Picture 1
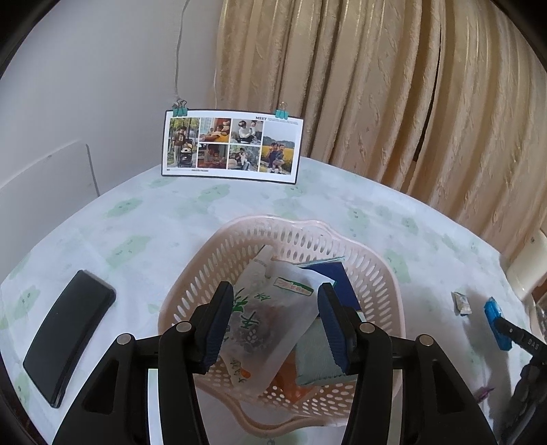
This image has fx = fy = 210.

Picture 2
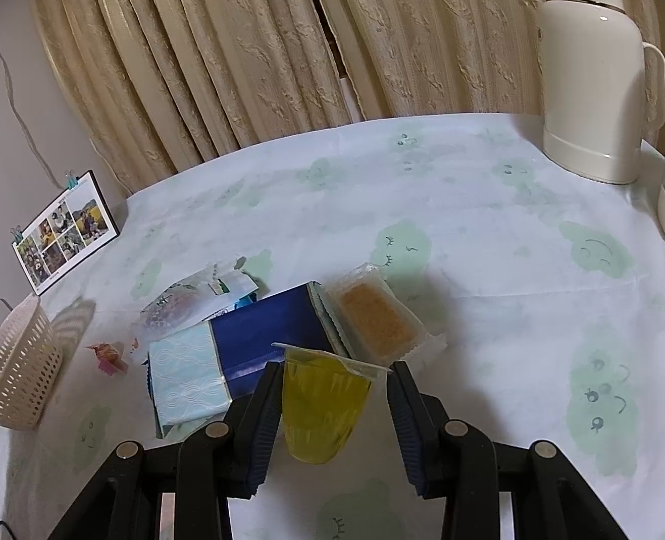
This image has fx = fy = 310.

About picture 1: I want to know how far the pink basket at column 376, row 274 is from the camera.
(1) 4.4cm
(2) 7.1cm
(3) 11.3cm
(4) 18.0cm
4
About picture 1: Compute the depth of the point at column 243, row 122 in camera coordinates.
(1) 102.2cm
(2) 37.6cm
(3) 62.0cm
2
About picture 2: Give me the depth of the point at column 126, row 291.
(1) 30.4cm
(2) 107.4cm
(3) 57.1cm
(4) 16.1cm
1
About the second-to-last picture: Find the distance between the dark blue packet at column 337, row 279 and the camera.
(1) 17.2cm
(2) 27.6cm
1
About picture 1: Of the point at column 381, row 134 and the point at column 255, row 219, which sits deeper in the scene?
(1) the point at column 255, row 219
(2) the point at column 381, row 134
2
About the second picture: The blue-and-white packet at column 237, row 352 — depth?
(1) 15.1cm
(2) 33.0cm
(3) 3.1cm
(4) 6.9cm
1
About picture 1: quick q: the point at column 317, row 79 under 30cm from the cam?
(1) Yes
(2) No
2
